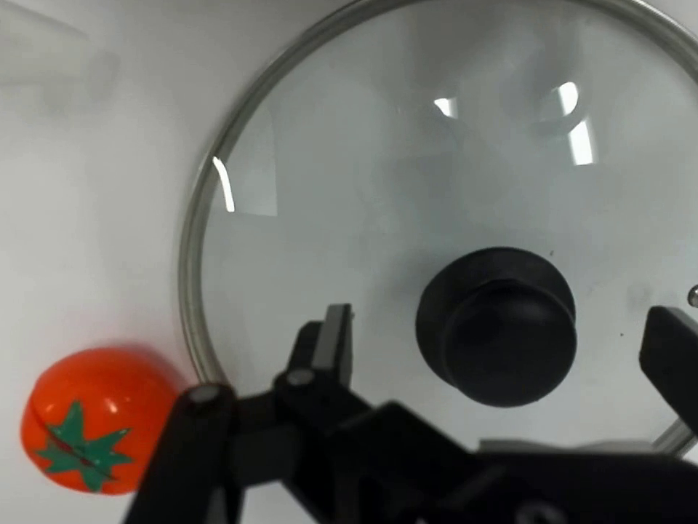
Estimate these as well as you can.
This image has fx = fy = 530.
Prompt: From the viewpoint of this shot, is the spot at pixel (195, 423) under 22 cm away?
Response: Yes.

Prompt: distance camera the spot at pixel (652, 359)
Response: 14.9 cm.

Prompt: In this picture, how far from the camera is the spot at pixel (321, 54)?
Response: 21.3 cm.

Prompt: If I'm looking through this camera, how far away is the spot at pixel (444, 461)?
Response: 8.4 cm.

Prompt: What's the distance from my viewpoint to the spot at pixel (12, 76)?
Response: 21.9 cm.

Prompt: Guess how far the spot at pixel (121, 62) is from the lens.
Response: 21.7 cm.

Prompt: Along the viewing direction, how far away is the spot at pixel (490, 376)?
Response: 19.6 cm.

